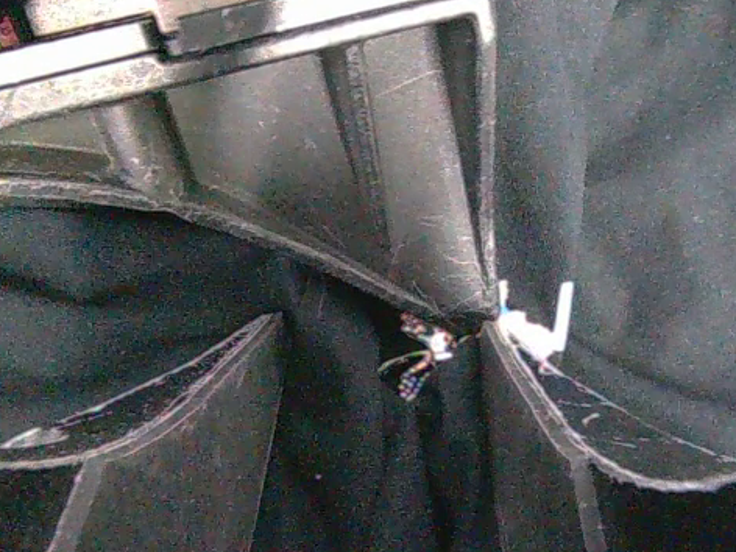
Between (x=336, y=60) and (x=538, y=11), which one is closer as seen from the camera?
(x=336, y=60)

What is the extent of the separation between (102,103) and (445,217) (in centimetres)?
6.5

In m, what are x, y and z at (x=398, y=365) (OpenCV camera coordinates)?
(0.007, 0.020, 0.138)

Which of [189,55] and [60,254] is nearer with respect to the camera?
[189,55]

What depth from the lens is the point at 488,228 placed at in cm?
12.8

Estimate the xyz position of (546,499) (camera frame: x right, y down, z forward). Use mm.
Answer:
(23, 29, 79)

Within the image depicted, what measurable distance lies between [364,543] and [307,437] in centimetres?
2.5

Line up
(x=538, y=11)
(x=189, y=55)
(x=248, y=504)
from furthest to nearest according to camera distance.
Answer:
(x=538, y=11)
(x=248, y=504)
(x=189, y=55)

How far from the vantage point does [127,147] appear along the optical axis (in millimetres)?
97

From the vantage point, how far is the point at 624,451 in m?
0.07

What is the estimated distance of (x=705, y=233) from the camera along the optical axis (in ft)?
0.50

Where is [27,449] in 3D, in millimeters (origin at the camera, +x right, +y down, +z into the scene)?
(-38, 19, 71)

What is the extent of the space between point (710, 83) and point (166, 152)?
0.14m

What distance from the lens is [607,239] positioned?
0.16 m

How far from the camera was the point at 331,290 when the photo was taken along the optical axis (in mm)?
138

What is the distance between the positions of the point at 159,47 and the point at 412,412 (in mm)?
87

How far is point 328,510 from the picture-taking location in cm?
13.0

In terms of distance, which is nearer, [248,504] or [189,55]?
[189,55]

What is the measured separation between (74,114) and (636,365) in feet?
0.47

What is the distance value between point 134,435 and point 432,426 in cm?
7.2

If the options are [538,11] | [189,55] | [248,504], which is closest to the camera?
[189,55]

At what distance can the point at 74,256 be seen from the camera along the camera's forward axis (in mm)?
130

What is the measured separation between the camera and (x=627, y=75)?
0.16m
